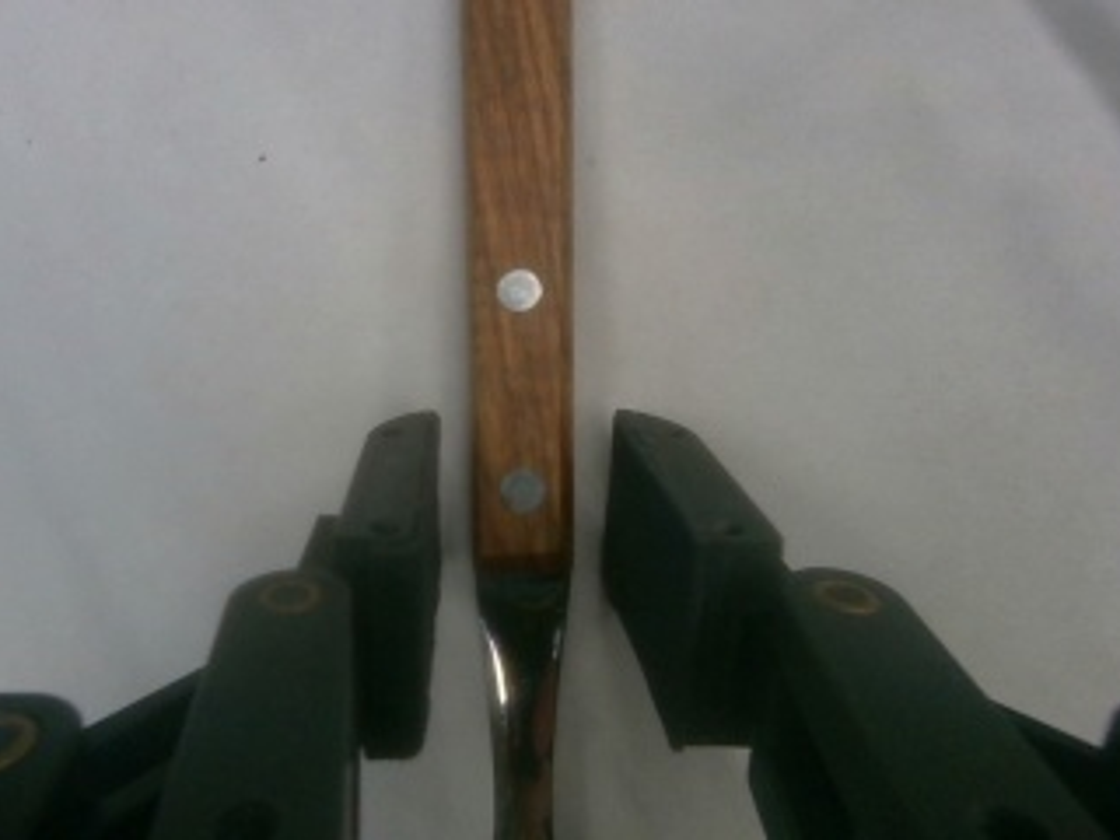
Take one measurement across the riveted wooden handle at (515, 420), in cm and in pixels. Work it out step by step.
Actual size ≈ 1.3 cm
Edges: (474, 420), (572, 420)
Apparent size = 572 - 474 = 98 px
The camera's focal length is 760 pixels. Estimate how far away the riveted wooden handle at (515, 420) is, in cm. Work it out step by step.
Distance = focal length * actual size / apparent size = 760 * 1.3 / 98 = 10.1 cm
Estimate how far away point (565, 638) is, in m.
0.11
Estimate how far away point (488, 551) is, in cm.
10.0
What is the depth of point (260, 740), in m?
0.05
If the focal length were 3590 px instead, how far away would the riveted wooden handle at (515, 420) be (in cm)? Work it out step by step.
Distance = focal length * actual size / apparent size = 3590 * 1.3 / 98 = 47.6 cm
